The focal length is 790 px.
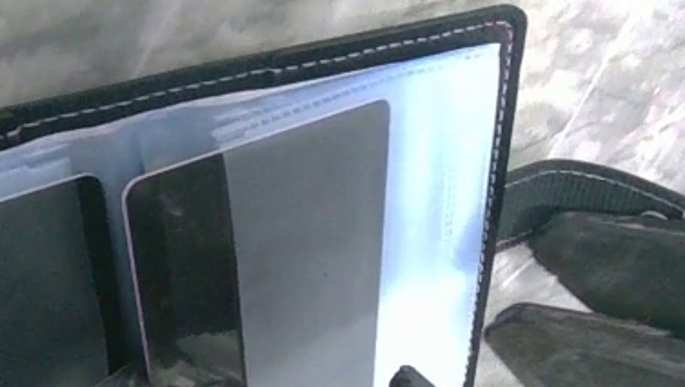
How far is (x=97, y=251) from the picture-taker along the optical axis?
0.120 metres

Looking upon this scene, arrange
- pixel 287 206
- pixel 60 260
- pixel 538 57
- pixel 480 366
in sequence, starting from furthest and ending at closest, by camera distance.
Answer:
pixel 480 366 > pixel 538 57 > pixel 287 206 > pixel 60 260

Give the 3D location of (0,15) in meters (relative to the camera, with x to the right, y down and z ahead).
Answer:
(-0.048, -0.025, 0.110)

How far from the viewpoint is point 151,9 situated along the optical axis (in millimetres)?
122

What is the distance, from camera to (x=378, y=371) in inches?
6.97

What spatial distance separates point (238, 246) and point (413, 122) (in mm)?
41

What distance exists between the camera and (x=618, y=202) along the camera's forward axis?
19.0cm

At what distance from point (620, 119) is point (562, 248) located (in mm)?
44

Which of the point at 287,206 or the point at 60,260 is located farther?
the point at 287,206

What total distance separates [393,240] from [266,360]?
0.116 ft

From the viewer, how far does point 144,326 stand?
12.9 centimetres

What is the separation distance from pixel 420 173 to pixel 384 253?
0.018 m

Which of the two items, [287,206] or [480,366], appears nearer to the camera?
[287,206]

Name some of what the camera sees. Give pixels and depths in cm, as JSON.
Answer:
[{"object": "card holder", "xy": [438, 206], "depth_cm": 16.4}, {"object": "credit card", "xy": [300, 280], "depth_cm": 14.9}]

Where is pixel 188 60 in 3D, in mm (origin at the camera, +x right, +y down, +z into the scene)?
(-25, -21, 129)

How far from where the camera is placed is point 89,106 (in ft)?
0.387

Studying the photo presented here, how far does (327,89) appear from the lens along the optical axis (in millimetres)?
139

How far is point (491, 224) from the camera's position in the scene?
0.177m
